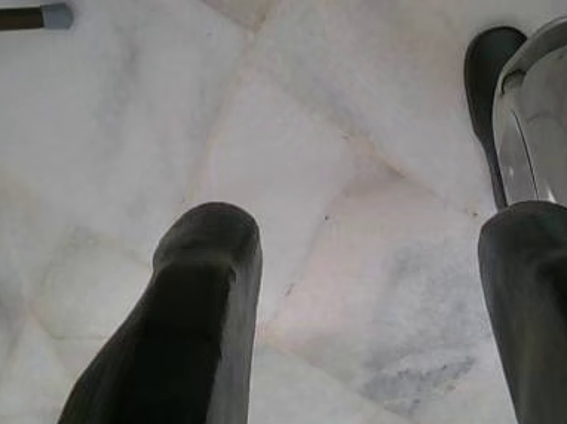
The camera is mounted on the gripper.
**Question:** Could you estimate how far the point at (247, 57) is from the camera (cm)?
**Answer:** The point at (247, 57) sits about 58.0 cm away.

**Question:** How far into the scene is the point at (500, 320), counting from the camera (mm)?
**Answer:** Maybe 89 mm.

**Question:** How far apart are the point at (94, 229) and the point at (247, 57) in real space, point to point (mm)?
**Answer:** 253 mm or so.

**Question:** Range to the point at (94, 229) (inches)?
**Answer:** 26.4 in, roughly.

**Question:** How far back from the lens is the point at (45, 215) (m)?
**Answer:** The camera is 0.676 m from the point at (45, 215).

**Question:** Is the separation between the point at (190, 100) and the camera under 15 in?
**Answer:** nope

